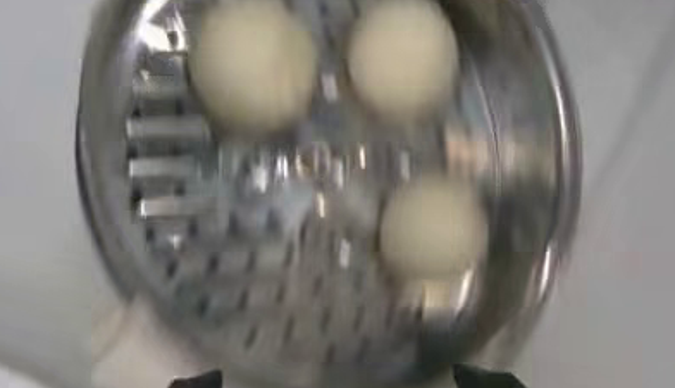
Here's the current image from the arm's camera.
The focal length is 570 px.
please estimate depth for pixel 185,364
Use mm. Digits only.
266
Depth estimate for pixel 624,318, please. Use mm. Digits only.
605
Is pixel 656,154 more remote from the camera than pixel 276,119? (yes/no)
Yes
How far is the steamer at 279,214 from where the picture was taken? Use mm. Digits only.
355
Tell me which of pixel 26,18 and pixel 286,345 is more distant from the lens.
pixel 26,18
Report the depth value at pixel 365,190. Use mm. Digits only.
380
How long would a straight line from pixel 276,119 to the steamer at 279,214 be? Use mm. Digits only.
58
